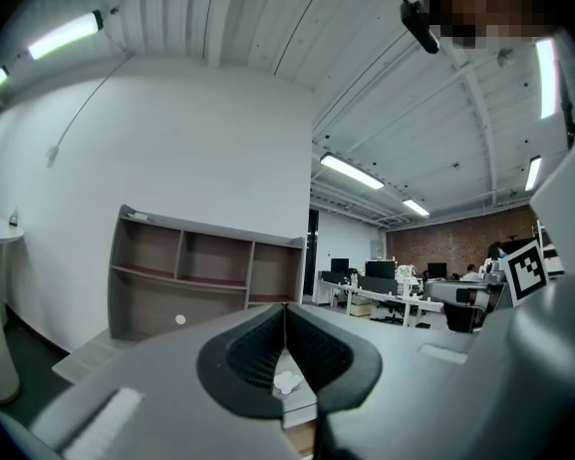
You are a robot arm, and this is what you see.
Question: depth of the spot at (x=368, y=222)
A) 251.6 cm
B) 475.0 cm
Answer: B)

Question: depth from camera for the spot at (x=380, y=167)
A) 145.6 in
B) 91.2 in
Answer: B)

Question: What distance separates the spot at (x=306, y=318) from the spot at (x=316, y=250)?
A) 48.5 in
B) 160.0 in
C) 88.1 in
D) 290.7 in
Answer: B)

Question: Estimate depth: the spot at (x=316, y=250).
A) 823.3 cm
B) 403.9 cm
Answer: B)

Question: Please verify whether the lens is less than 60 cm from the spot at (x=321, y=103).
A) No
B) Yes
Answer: A)

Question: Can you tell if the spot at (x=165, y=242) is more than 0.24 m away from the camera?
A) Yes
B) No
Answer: A)

